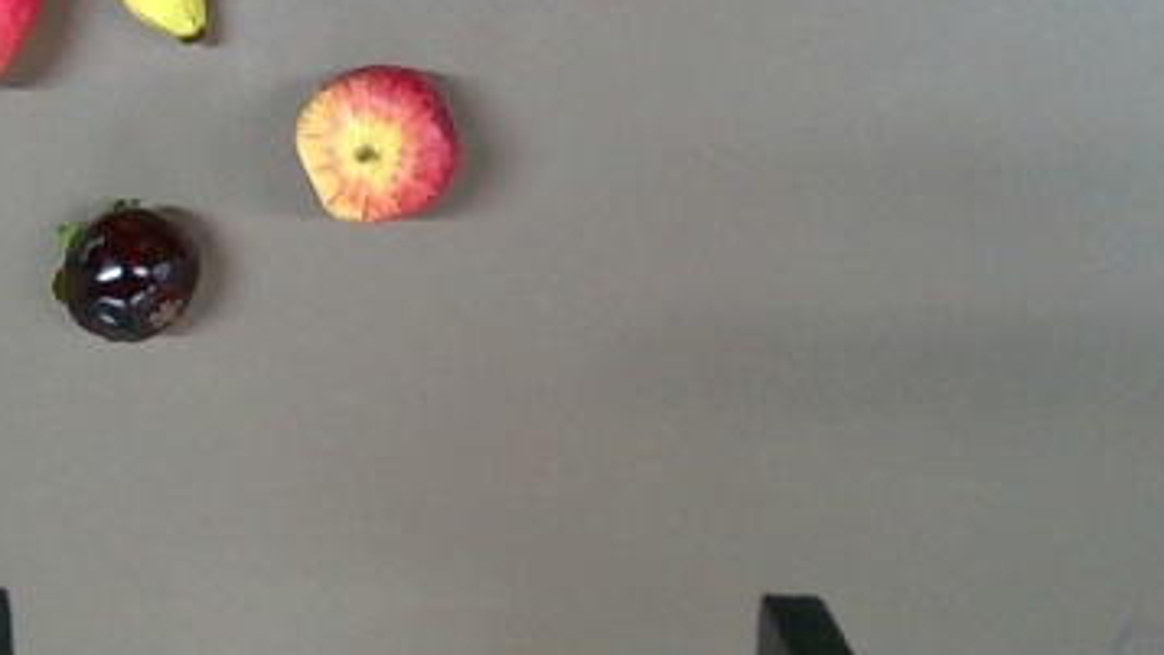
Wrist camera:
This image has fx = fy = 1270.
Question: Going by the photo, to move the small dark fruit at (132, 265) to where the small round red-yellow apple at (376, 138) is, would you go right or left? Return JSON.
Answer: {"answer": "right"}

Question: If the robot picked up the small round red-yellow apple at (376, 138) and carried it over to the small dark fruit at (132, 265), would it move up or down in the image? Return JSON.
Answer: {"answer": "down"}

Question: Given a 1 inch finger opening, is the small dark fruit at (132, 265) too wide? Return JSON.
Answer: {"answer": true}

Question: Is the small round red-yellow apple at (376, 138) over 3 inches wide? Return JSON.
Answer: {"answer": false}

